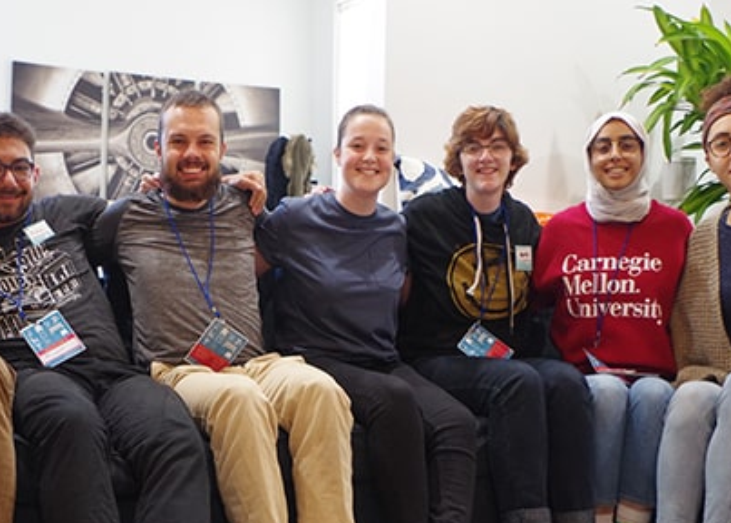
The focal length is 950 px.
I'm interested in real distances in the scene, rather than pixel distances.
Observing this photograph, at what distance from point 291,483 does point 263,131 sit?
475 cm

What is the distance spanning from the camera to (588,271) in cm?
256

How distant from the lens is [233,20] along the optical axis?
648 centimetres

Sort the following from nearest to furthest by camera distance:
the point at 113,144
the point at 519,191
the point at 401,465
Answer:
the point at 401,465 → the point at 519,191 → the point at 113,144

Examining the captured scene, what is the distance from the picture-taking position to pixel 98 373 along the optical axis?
6.63ft

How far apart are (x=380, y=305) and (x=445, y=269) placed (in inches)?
9.5

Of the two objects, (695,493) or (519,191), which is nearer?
(695,493)

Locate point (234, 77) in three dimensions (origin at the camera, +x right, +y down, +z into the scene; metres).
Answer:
(-0.90, -1.26, 6.48)

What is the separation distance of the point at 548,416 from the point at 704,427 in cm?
33

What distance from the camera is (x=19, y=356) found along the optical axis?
2.01 m

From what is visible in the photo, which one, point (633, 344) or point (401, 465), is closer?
point (401, 465)

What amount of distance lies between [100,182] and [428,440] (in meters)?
4.25

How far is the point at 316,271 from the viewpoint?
2.36m

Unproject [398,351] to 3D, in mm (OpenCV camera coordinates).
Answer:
(85, 241, 2554)

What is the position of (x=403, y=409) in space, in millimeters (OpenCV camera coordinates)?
(80, 318, 2045)

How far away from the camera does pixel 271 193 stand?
2885mm

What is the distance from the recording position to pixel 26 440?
1.75m

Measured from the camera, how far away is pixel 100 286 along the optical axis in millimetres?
2239

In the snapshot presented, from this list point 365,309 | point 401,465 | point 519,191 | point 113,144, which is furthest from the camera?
point 113,144

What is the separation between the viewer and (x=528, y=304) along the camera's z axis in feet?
8.66

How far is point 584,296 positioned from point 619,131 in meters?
0.45

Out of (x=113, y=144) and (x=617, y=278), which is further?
(x=113, y=144)

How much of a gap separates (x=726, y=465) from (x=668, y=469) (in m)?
0.12
